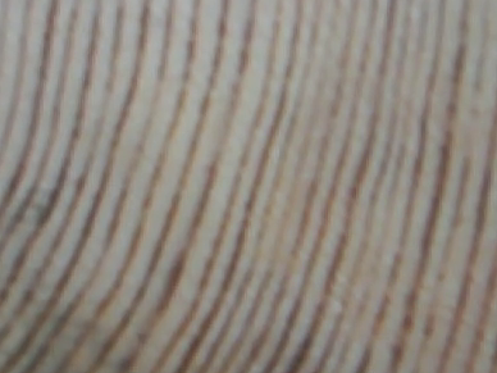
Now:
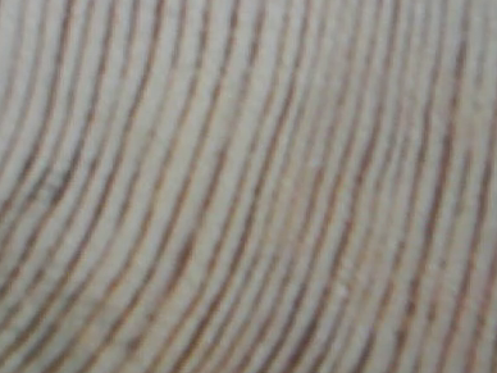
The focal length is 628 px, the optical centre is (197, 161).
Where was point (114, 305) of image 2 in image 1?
moved
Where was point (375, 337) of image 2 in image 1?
moved
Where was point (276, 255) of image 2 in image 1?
moved
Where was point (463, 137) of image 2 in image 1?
moved
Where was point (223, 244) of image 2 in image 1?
moved
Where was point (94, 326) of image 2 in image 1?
moved
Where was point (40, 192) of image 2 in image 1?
moved
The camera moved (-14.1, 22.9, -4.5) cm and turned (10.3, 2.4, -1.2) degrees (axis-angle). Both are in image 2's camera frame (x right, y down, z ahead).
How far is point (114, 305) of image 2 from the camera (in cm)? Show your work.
Same point in image 1: it moved, so can't triangulate
Estimated depth ≈ 6.6 cm
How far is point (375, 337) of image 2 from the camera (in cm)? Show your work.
Same point in image 1: it moved, so can't triangulate
Estimated depth ≈ 6.7 cm
